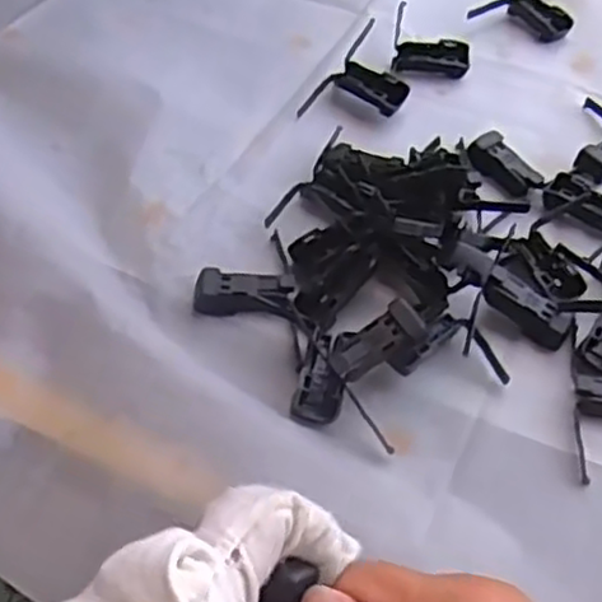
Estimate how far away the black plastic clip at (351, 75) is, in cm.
51.4
